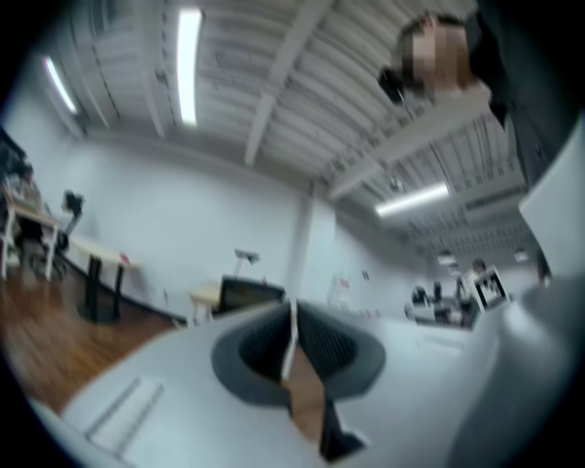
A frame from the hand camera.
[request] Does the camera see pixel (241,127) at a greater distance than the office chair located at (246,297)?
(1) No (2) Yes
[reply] (2) Yes
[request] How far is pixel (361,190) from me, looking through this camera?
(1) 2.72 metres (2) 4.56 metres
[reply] (1) 2.72 metres
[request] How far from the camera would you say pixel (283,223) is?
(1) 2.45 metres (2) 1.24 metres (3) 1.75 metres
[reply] (1) 2.45 metres
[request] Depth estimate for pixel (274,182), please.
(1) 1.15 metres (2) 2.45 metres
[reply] (2) 2.45 metres
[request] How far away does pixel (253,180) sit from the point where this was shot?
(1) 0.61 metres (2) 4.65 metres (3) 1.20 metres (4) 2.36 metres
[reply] (4) 2.36 metres
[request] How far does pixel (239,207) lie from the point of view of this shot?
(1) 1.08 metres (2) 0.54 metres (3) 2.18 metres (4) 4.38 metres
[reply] (3) 2.18 metres
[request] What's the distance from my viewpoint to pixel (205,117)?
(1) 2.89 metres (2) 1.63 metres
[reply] (2) 1.63 metres
